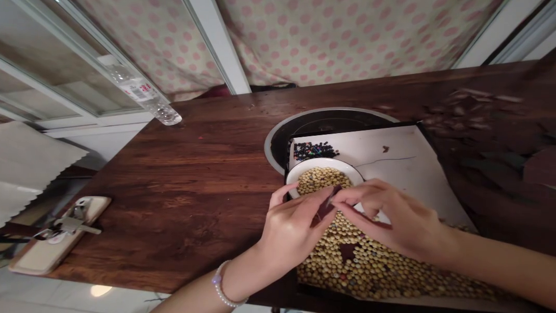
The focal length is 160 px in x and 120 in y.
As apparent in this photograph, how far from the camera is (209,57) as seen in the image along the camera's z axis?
54.1 cm

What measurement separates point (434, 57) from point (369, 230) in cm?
75.1

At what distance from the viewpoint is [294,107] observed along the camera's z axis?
49.5 cm

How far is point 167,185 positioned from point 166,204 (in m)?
0.06

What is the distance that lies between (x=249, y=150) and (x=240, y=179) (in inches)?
3.75

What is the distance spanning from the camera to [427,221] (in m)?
0.12

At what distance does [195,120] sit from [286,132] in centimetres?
31.9

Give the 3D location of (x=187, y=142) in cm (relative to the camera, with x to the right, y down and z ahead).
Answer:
(-24.3, -4.9, 44.6)

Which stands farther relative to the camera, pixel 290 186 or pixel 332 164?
pixel 332 164

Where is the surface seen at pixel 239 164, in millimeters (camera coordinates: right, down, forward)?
(-83, 23, 357)

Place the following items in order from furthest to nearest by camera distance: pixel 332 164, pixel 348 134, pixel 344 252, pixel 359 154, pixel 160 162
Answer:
pixel 160 162
pixel 348 134
pixel 359 154
pixel 332 164
pixel 344 252

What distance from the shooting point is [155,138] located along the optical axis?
48.5 cm

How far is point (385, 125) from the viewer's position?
0.36 meters

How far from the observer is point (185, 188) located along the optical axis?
335 millimetres

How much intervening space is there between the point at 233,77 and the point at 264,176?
19.06 inches

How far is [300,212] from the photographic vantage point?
0.510ft

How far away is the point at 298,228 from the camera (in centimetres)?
14.4

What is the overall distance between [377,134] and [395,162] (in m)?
0.09

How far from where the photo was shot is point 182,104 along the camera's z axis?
685 millimetres

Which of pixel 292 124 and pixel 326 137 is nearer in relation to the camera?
pixel 326 137

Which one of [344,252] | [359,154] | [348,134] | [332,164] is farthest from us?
[348,134]

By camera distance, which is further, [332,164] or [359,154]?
[359,154]

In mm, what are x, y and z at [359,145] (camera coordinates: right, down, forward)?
(164, -29, 328)
